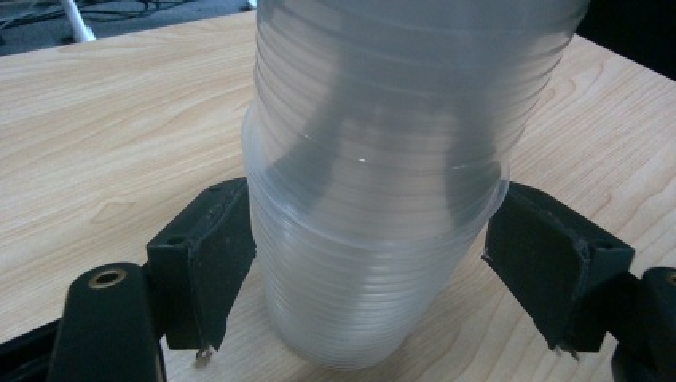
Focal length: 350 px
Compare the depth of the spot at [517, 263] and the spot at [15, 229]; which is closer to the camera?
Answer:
spot at [517, 263]
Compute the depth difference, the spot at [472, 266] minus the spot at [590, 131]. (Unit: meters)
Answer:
-0.092
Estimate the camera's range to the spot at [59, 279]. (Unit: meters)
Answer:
0.159
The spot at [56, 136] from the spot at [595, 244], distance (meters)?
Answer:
0.277
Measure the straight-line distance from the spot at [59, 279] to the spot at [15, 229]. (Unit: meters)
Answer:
0.042
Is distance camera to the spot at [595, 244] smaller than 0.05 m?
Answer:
nope
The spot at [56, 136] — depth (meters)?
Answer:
0.217
